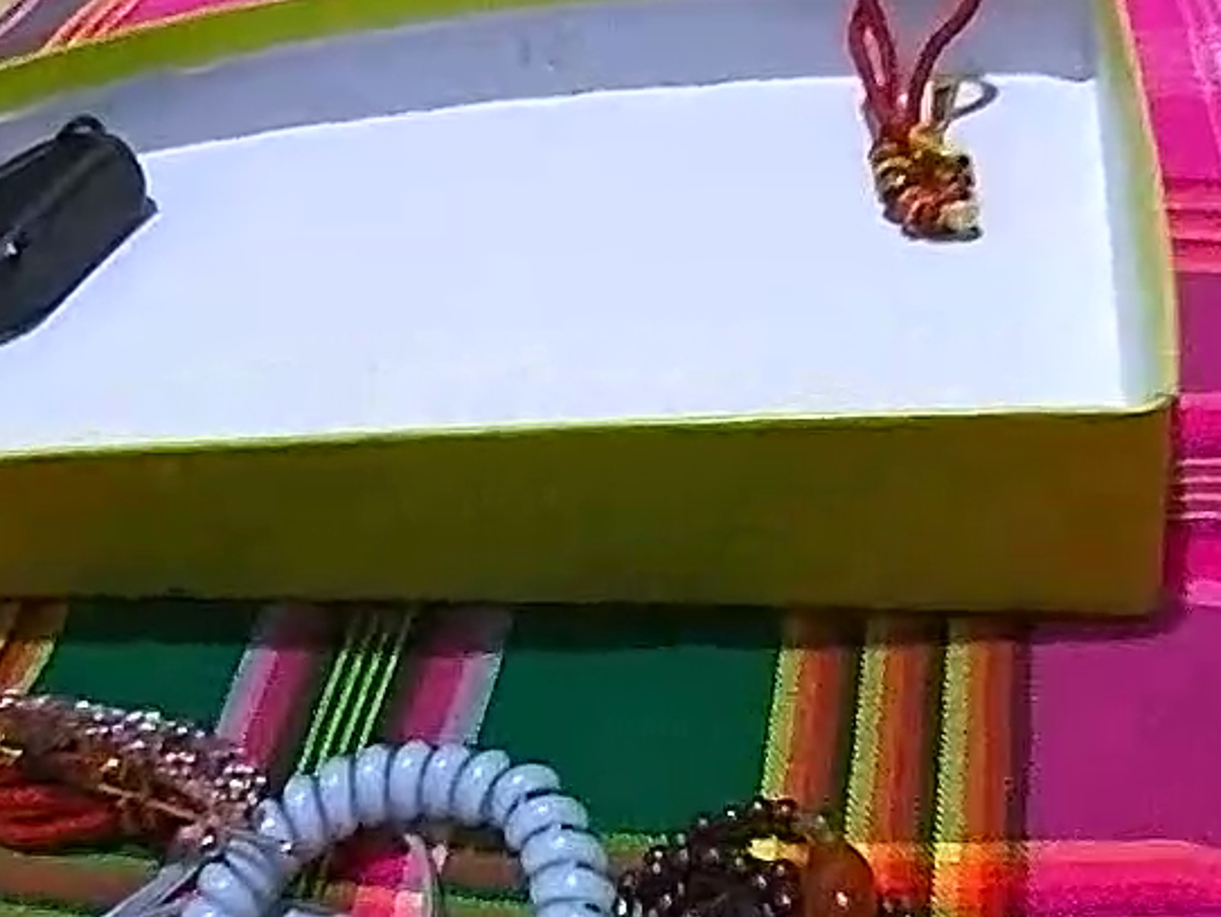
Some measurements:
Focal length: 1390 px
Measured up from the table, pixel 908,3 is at 20 millimeters.
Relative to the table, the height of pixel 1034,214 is 0 millimeters.
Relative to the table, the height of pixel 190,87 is 16 millimeters.
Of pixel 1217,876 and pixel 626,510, pixel 626,510 is higher.
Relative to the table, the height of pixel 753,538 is 15 millimeters.
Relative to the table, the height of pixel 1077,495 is 22 millimeters.
